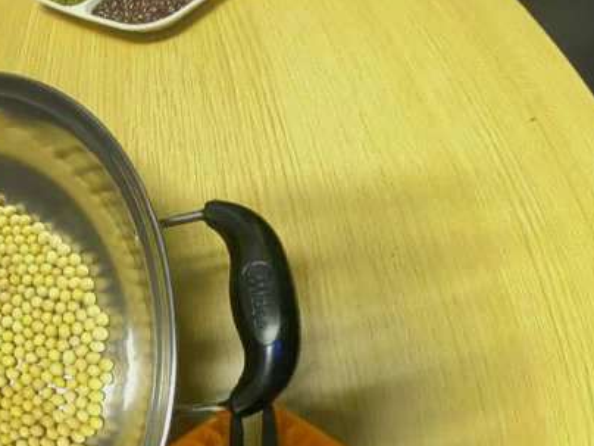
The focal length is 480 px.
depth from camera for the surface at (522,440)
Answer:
About 17.3 cm from the camera.
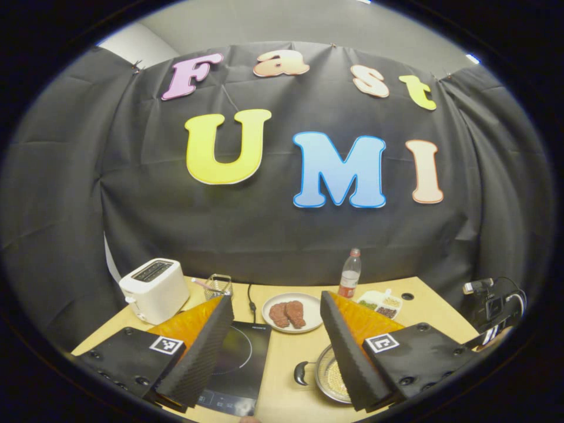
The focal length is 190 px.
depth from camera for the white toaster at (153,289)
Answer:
About 39.1 cm from the camera.
